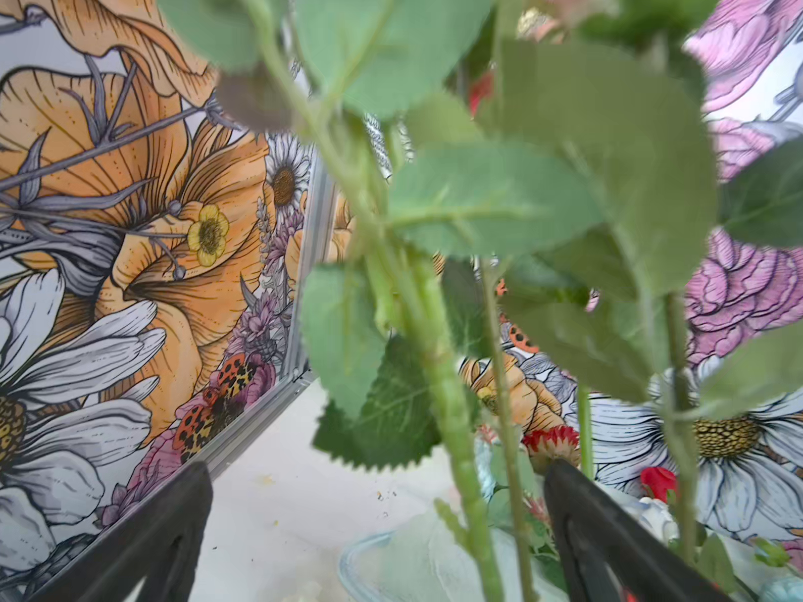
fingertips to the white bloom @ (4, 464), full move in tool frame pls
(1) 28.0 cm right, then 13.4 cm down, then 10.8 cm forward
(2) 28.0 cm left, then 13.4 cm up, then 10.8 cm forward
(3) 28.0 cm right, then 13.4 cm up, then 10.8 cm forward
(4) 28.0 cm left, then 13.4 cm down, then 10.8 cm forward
4
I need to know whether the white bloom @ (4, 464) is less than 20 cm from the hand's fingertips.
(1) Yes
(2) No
2
